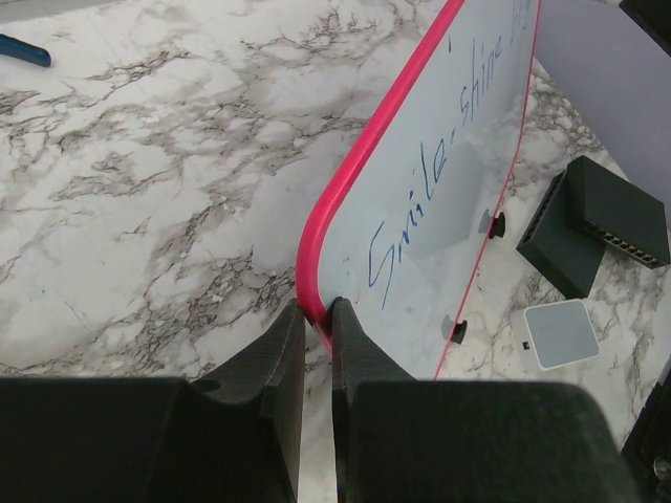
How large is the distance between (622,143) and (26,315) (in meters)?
0.82

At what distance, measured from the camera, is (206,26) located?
0.43 metres

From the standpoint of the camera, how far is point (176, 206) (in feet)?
1.18

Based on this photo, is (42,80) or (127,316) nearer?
(127,316)

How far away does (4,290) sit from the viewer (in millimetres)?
292

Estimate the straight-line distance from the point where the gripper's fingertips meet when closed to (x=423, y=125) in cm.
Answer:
9.7

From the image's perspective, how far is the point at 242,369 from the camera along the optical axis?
8.3cm

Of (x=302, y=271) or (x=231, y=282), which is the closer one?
(x=302, y=271)

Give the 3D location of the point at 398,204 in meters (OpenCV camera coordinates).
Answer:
(0.026, -0.023, 0.180)

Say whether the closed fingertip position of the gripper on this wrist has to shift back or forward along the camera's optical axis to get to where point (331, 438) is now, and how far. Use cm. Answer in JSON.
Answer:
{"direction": "back", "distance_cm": 10.0}

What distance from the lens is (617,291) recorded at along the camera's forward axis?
0.55 metres

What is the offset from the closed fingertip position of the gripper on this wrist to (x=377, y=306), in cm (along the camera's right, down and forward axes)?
(2.4, 0.4, 3.8)

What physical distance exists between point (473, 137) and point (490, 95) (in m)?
0.04

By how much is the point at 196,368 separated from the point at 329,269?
0.768 feet

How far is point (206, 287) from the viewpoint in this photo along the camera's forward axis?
347mm

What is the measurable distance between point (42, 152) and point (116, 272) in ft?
0.39

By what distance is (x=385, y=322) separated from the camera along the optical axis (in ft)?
0.67

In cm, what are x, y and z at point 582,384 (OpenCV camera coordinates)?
(28.5, 14.9, 47.6)

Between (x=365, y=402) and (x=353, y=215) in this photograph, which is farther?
(x=353, y=215)

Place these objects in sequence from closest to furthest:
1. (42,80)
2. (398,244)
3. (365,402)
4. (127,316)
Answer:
(365,402) → (398,244) → (127,316) → (42,80)

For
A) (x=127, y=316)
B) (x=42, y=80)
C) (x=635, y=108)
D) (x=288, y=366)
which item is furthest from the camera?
(x=635, y=108)

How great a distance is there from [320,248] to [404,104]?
2.86 inches

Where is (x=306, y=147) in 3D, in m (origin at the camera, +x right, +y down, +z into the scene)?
(-0.034, -0.115, 0.433)

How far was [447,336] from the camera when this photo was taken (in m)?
0.39

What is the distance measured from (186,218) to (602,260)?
21.28 inches

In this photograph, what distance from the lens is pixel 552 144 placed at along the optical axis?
0.61 m

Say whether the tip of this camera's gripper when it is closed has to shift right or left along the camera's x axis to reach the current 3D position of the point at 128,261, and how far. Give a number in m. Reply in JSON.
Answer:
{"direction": "left", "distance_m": 0.163}
